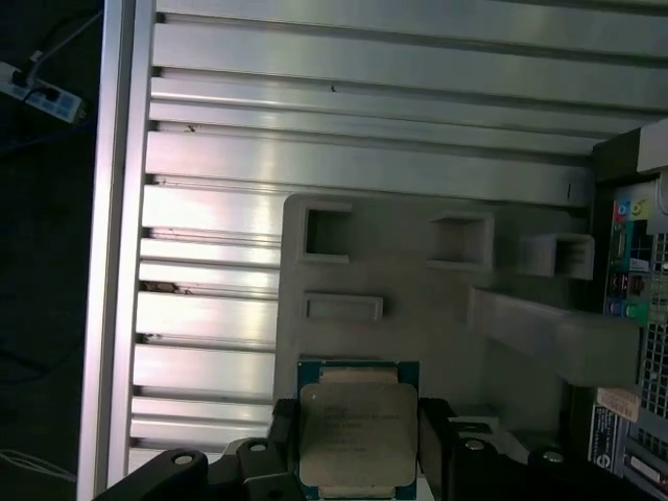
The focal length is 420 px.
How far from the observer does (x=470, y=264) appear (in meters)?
0.268

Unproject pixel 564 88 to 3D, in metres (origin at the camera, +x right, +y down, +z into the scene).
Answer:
(0.176, -0.128, 0.310)

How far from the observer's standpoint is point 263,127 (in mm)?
307

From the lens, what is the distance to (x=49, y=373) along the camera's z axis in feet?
3.658

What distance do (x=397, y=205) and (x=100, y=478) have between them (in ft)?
0.993

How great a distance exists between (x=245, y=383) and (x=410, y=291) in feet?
0.463

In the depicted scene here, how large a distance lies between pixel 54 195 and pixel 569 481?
1.296 metres

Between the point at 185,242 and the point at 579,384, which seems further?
the point at 185,242

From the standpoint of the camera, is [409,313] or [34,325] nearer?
[409,313]

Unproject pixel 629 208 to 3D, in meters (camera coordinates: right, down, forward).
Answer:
(0.204, -0.033, 0.281)

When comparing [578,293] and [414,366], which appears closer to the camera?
[414,366]

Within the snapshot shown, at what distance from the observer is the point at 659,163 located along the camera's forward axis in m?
0.241

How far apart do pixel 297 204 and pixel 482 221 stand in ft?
0.419

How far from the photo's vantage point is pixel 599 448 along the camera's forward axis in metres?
0.301

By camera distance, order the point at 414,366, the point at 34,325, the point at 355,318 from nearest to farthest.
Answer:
1. the point at 414,366
2. the point at 355,318
3. the point at 34,325

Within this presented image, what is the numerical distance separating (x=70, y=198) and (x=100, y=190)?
37.81 inches

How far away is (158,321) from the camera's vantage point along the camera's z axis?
30.8 cm

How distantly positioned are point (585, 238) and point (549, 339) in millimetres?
114

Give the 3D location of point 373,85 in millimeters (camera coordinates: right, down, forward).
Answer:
(31, -129, 309)

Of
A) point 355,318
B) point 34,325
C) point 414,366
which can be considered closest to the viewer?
point 414,366

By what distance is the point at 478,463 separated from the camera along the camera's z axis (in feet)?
0.344

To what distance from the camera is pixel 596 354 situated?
16.9cm

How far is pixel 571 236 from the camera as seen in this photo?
0.887 ft
